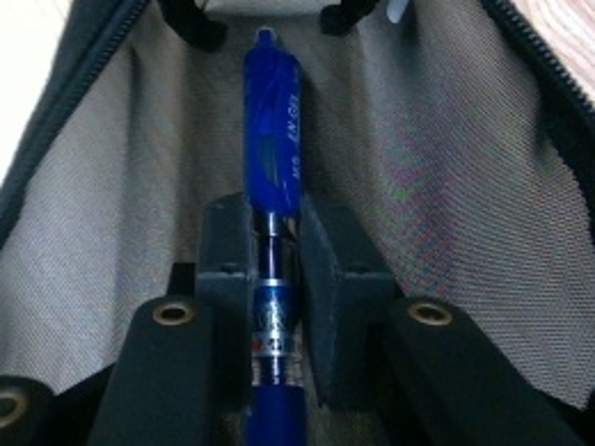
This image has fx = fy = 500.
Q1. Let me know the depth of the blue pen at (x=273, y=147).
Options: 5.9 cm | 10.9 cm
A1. 10.9 cm

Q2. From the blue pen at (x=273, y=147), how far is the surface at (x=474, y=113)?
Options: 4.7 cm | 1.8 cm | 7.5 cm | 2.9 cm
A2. 7.5 cm

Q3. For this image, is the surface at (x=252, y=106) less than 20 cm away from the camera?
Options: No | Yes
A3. Yes

